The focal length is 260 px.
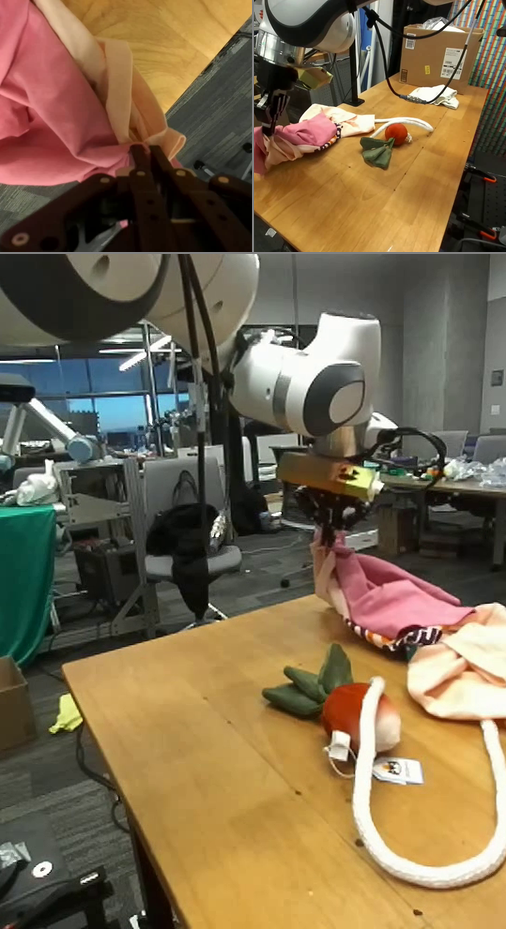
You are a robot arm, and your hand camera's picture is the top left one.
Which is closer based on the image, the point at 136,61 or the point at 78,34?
the point at 78,34

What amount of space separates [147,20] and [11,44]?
0.463 feet

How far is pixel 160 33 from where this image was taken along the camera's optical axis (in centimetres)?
27.2

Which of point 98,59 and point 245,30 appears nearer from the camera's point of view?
point 98,59

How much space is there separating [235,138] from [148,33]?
69.33 inches

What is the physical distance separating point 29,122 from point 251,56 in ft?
5.011

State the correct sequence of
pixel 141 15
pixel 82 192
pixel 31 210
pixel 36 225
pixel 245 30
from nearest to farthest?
pixel 36 225 < pixel 82 192 < pixel 141 15 < pixel 245 30 < pixel 31 210

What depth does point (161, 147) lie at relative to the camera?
16.5 centimetres

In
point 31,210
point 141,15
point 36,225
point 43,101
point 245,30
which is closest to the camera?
point 36,225

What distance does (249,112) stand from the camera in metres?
1.739

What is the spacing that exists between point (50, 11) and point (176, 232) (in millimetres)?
157

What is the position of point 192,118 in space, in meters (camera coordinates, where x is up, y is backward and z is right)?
(0.046, -1.613, 0.399)

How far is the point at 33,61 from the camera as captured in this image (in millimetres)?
174

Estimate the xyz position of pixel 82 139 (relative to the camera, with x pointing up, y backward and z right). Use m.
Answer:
(-0.009, -0.171, -0.029)

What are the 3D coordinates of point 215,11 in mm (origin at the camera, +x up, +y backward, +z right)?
(118, -278, 92)

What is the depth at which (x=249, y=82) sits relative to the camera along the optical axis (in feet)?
5.186

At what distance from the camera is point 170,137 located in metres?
0.169

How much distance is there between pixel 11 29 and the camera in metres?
0.171

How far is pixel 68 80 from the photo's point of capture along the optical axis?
173mm

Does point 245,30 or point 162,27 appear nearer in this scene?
point 162,27

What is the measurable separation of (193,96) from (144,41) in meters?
1.296

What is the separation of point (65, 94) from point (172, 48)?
160 mm

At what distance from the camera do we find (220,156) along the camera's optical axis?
193.2 cm
